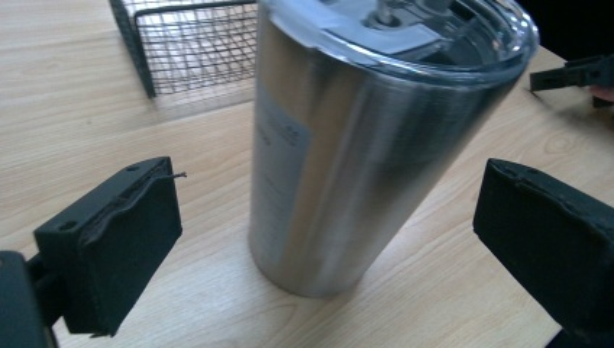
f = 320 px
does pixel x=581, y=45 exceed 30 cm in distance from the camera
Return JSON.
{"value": true}
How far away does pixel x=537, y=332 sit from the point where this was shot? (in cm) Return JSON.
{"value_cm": 20.0}
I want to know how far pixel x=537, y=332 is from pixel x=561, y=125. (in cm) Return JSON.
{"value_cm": 25.5}
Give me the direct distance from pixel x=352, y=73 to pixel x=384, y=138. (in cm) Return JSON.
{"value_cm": 2.4}
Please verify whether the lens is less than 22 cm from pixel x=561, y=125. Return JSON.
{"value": false}
